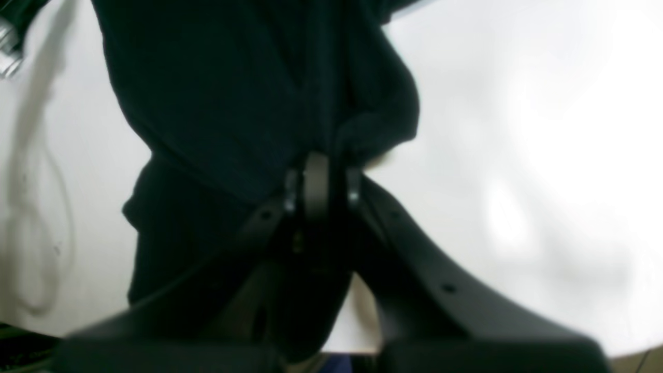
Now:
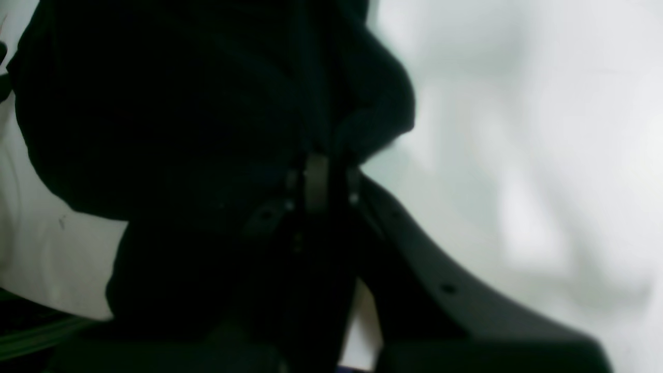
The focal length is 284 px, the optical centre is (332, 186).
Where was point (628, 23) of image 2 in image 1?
[542, 30]
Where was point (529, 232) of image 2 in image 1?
[485, 208]
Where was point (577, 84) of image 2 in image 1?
[509, 81]
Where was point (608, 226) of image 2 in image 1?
[548, 196]
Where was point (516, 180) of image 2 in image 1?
[470, 164]
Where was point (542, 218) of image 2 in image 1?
[494, 195]
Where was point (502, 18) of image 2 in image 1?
[444, 33]
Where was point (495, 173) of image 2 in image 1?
[452, 161]
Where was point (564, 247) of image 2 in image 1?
[515, 218]
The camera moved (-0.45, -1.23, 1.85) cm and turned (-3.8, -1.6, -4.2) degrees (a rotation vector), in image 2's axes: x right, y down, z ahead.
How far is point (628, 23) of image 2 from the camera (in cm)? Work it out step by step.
In image 1: (542, 30)
Lens distortion: too large to triangulate
Estimated depth ~ 10.3 cm
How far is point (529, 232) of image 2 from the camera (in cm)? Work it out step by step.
In image 1: (485, 208)
Lens distortion: small
Corrected for the turn = (485, 208) rotated by (3.8, 1.6, 4.2) degrees = (493, 201)
Shift in x = 493 - 529 = -36 px
Pixels from centre = 493 - 332 = 161 px
Depth = (focal length * move right - pixels from centre * move ahead) / shift = (284 * (-0.45) - 161 * 1.85) / (-36) = (-127.8 - 297.85) / (-36) = -425.65 / (-36) = 11.8 cm
